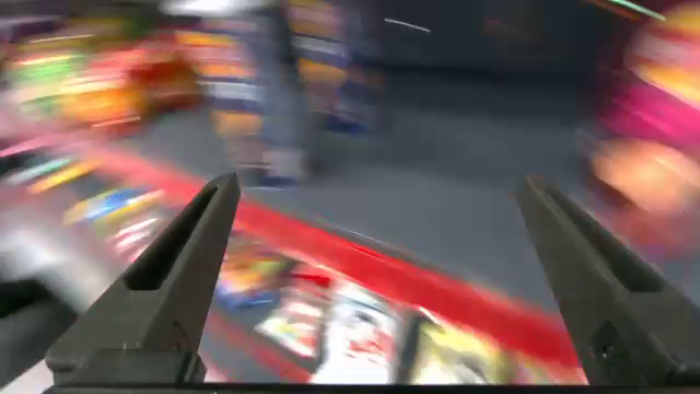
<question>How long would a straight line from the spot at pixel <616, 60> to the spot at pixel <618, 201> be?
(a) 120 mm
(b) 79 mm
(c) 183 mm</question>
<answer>(c)</answer>
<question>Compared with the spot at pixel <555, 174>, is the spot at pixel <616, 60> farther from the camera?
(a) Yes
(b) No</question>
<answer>(a)</answer>
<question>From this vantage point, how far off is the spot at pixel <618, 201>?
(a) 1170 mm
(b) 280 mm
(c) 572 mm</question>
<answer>(b)</answer>
